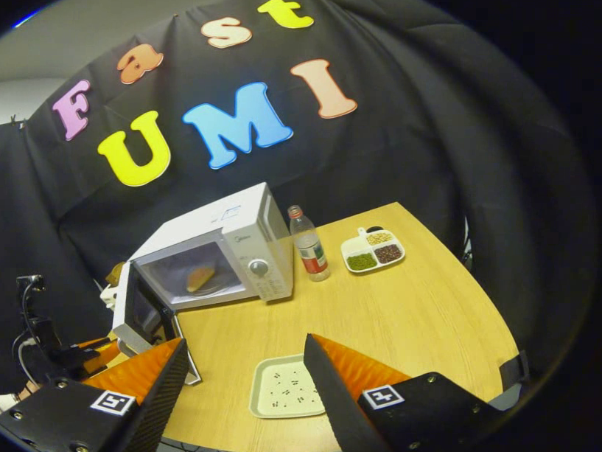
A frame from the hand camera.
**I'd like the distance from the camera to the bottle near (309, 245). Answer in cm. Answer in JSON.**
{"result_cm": 54.7}

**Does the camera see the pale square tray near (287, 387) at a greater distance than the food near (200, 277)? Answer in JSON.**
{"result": false}

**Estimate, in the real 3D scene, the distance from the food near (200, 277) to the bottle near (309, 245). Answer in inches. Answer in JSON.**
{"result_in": 14.7}

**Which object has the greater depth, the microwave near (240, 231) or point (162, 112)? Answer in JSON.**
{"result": "point (162, 112)"}

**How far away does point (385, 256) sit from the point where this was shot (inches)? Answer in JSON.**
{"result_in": 22.9}

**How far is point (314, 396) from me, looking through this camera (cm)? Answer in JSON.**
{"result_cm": 30.0}

